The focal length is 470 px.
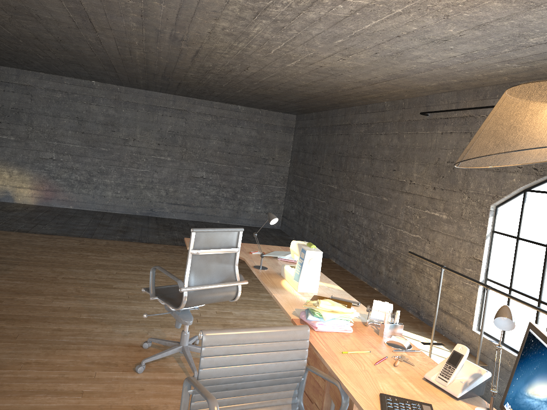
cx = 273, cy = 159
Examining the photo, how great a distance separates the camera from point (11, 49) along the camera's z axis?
22.0 ft

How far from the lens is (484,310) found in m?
3.41

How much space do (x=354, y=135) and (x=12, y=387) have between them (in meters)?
5.72

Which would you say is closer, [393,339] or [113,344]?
[393,339]

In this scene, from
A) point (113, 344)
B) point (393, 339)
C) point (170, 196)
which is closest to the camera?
point (393, 339)

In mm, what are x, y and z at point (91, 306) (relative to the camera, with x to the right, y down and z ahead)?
(-1617, 1307, 4193)

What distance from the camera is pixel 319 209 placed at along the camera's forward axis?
849 centimetres

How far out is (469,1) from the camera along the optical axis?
2.52 metres

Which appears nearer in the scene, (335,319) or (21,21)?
(335,319)

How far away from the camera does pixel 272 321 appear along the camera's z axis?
4.45 m

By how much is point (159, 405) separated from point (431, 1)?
279 cm

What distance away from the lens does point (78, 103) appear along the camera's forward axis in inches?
371

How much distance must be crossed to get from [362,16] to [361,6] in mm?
189

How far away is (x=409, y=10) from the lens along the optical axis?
2788 millimetres

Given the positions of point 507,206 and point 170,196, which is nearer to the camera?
point 170,196

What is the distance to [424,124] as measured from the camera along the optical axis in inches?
220

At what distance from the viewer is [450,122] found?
510cm

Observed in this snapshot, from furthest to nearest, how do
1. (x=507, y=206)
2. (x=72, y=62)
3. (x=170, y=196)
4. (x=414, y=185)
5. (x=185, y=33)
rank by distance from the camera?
1. (x=507, y=206)
2. (x=170, y=196)
3. (x=72, y=62)
4. (x=414, y=185)
5. (x=185, y=33)

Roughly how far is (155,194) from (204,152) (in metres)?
1.35

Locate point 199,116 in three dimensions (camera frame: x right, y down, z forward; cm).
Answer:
(-158, -92, 1005)

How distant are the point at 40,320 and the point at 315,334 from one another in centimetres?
257

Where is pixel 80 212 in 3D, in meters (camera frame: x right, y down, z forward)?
(-3.75, 1.04, 9.16)

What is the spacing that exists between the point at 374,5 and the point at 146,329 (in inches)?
119
